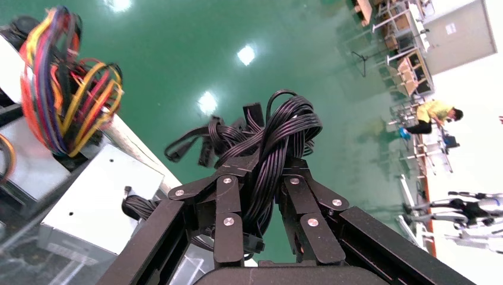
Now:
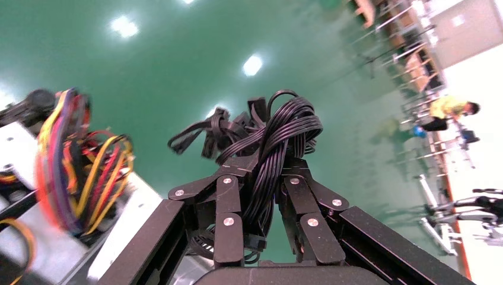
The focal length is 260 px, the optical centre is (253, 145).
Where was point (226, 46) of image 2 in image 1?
[222, 29]
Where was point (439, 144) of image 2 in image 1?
[421, 147]
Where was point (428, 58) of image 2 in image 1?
[419, 63]
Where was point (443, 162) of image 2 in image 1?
[424, 164]
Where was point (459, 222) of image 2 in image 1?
[433, 222]
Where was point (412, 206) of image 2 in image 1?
[391, 204]
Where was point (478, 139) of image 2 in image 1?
[458, 145]
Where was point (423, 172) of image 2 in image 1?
[404, 173]
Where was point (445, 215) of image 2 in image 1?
[420, 214]
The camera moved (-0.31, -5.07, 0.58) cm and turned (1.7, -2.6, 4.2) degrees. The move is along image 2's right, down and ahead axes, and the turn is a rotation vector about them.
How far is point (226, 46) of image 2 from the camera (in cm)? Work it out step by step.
Match in image 1: (222, 29)
Lens distortion: small
Corrected for the turn = (222, 29) rotated by (-1.7, 2.6, -4.2) degrees = (226, 41)
Shift in y = 41 - 46 = -5 px, too small to triangulate
Depth by eye ≈ 219.6 cm
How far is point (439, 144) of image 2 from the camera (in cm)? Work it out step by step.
Match in image 1: (421, 147)
Lens distortion: small
Corrected for the turn = (421, 147) rotated by (-1.7, 2.6, -4.2) degrees = (438, 142)
Shift in y = 142 - 144 = -2 px, too small to triangulate
Depth by eye ≈ 566.3 cm
